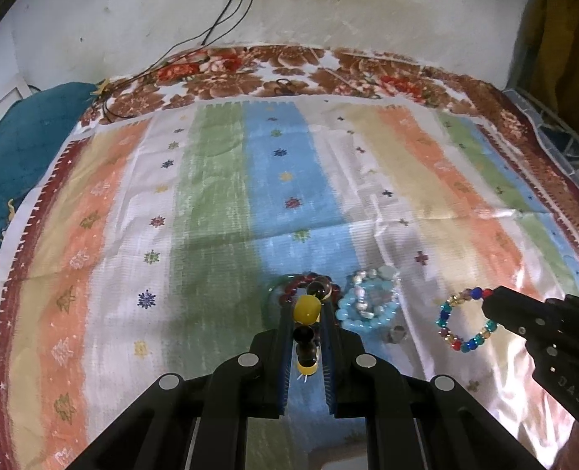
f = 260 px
Q1. What's the length of the vector from the spot at pixel column 482, row 347 to the spot at pixel column 417, row 246?
a. 156 mm b. 85 mm
A1. a

Q2. Please give distance of the spot at pixel column 299, row 148 from the spot at pixel column 335, row 333.
a. 381 mm b. 194 mm c. 750 mm d. 98 mm
A2. a

Q3. Of the spot at pixel column 335, row 333 and the spot at pixel column 480, row 304, which one is farther from the camera?
a. the spot at pixel column 335, row 333 b. the spot at pixel column 480, row 304
A3. b

Q4. Give the range difference of the spot at pixel column 417, row 246 relative to the spot at pixel column 482, row 347.
a. 177 mm b. 41 mm c. 369 mm d. 85 mm
A4. d

Q5. Please give distance of the spot at pixel column 480, row 304 from the spot at pixel column 241, row 234.
a. 222 mm b. 321 mm
A5. b

Q6. From the camera, how far is the spot at pixel column 463, row 373?
a. 198 mm b. 346 mm
A6. a

Q7. Please tell me the depth of the spot at pixel column 299, row 148 as seen from the camera.
a. 420 mm b. 643 mm
A7. a

Q8. Distance of the spot at pixel column 241, row 234 from the lens?
a. 309 mm b. 489 mm c. 772 mm
A8. a

